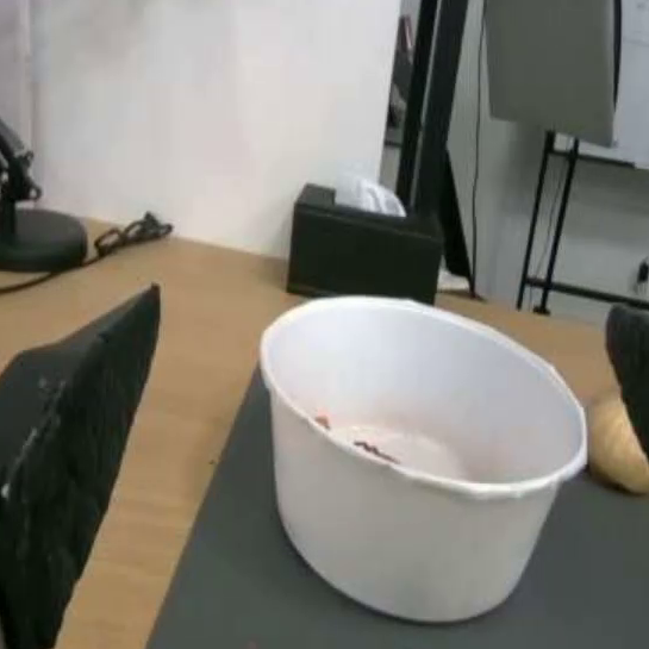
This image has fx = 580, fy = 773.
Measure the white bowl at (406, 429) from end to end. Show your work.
Actual size ≈ 21.1 cm
Endpoints: (323, 577), (469, 320)
Size in the image = √((469 − 323)² + (577 − 320)²) = 296 px
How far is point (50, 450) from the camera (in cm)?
8.9
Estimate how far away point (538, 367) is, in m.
0.441
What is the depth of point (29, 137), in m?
0.820
